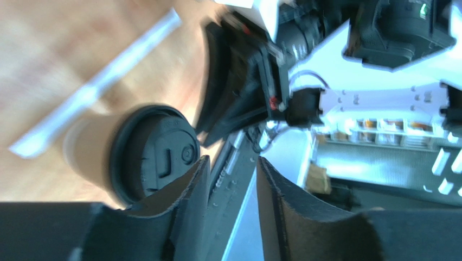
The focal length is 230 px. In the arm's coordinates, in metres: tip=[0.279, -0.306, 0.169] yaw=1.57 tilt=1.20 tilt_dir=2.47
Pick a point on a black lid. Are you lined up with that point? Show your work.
Black lid: at (156, 147)
Spot straight below the gripper: (168, 153)
Error right in the picture: about -0.011 m
Error up in the picture: about 0.006 m
Picture right, in the arm's axes = (cos(yaw), sin(yaw)) = (cos(1.57), sin(1.57)) = (0.001, 1.000)
Picture up, in the arm's axes = (-sin(yaw), cos(yaw)) = (-1.000, 0.001)
Move = error right * picture right + error up * picture up = -0.011 * (0.001, 1.000) + 0.006 * (-1.000, 0.001) = (-0.006, -0.011) m
Target = tip + move = (0.279, -0.306) + (-0.006, -0.011) = (0.273, -0.317) m
Length of the move = sqrt((-0.006)^2 + (-0.011)^2) = 0.013 m
Lined up (within 0.02 m)? 0.013 < 0.02, so yes
